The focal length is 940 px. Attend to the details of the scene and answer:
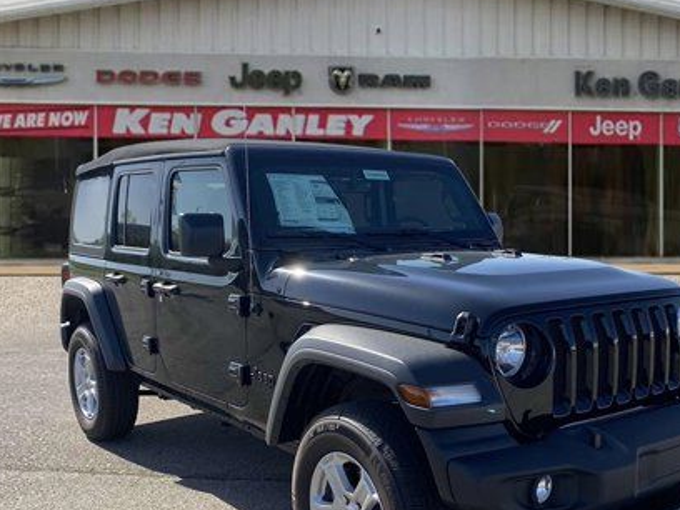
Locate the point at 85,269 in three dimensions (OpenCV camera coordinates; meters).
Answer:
(-1.74, 0.10, 6.54)

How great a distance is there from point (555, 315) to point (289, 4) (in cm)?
1603

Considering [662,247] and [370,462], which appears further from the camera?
[662,247]

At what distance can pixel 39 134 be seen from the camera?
18.4 meters

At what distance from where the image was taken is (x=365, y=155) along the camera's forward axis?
205 inches

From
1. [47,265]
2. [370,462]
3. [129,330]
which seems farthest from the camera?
[47,265]

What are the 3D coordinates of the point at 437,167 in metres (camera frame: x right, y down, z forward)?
(0.56, -0.50, 5.43)

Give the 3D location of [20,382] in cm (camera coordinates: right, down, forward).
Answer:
(-285, 115, 852)

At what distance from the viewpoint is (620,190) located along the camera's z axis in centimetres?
1923

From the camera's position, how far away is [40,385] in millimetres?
8388

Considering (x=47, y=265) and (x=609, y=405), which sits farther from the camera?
(x=47, y=265)

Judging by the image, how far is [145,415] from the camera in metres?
7.22

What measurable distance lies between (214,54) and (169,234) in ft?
45.1

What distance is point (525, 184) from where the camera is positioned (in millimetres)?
19128

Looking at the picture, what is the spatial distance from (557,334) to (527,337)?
14 centimetres

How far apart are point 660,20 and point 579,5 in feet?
5.52

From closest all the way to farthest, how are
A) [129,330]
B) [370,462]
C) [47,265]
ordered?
[370,462] < [129,330] < [47,265]

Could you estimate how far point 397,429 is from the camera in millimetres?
3505

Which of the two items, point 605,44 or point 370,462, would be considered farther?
point 605,44

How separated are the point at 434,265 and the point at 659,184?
1630cm

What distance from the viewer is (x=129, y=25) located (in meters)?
18.5

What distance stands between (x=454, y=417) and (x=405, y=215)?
1925 millimetres

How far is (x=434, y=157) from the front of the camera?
556 centimetres
